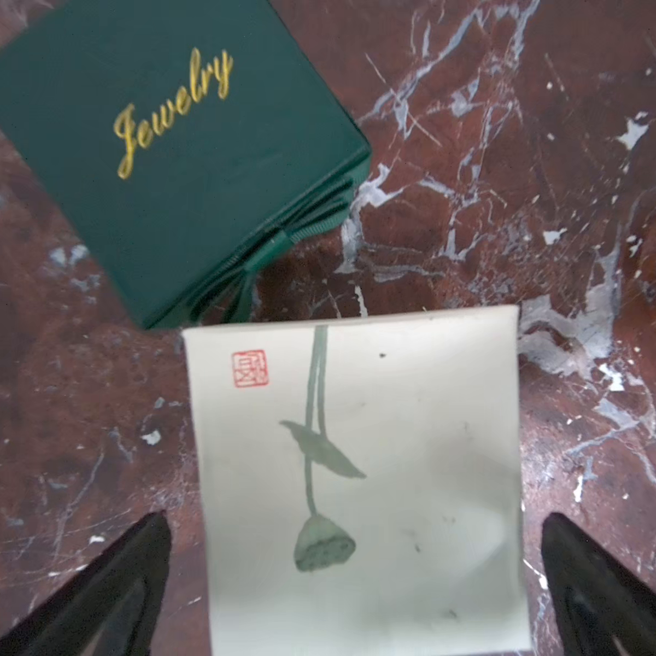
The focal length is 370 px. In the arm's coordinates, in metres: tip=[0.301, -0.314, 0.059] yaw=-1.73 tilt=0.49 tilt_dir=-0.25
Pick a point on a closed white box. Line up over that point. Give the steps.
Closed white box: at (405, 455)
Spot straight below the gripper: (359, 530)
Error right in the image ≈ 0.012 m
Error up in the image ≈ 0.019 m
Image right, in the arm's axes = (cos(yaw), sin(yaw)) = (cos(-1.73), sin(-1.73)) = (-0.159, -0.987)
Image up, in the arm's axes = (-sin(yaw), cos(yaw)) = (0.987, -0.159)
Move = error right × image right + error up × image up = 0.012 × (-0.159, -0.987) + 0.019 × (0.987, -0.159) = (0.017, -0.015) m
New position = tip + move = (0.301, -0.314) + (0.017, -0.015) = (0.318, -0.329) m
Length of the move = √(0.017² + (-0.015)²) = 0.023 m
Lined up before the move (within 0.02 m)? 0.023 ≥ 0.02, so no
